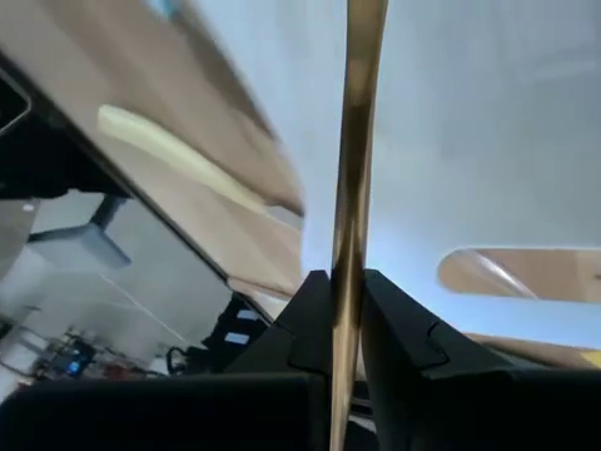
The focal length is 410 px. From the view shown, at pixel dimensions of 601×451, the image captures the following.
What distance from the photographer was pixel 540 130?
0.488ft

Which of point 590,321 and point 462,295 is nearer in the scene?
point 590,321

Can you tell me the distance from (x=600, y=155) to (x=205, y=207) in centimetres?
23.5

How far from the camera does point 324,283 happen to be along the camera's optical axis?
0.097 metres

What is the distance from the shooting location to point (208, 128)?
23.0 cm

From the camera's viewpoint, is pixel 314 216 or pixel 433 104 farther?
pixel 314 216

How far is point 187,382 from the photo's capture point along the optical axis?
0.036m

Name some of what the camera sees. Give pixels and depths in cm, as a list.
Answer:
- stretch (349, 256): 9.6 cm
- slim wooden-coloured utensil handle (354, 149): 8.5 cm

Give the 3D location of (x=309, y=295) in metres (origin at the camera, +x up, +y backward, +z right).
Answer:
(-0.015, -0.090, 0.002)

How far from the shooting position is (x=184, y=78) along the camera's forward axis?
208 millimetres

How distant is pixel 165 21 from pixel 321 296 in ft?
0.519

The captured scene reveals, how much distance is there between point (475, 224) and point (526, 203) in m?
0.028

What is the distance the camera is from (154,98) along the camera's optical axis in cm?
22.9

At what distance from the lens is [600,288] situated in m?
0.203

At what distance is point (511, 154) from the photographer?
0.532ft

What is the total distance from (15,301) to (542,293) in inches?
161.59

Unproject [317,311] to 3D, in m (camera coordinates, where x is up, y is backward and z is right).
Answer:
(-0.017, -0.081, 0.003)

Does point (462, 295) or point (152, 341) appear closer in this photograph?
point (462, 295)
